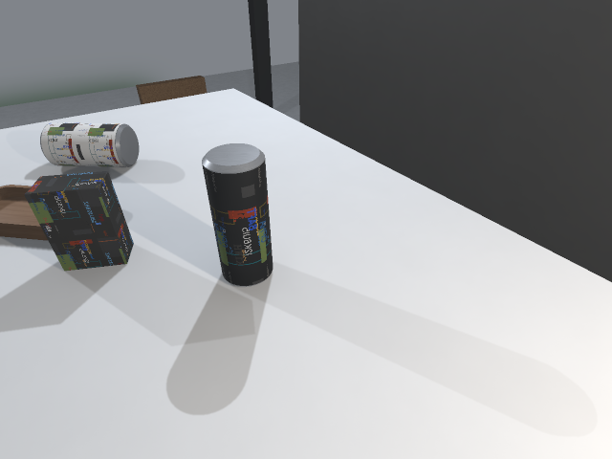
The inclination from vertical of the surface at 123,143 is 1 deg.
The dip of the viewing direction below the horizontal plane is 36 deg.
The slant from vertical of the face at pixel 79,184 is 90 deg.
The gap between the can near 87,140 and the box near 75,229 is 0.184 m.
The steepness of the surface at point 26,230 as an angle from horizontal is 90 deg.
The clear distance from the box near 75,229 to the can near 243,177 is 0.106 m.
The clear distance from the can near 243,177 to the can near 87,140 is 0.284 m.
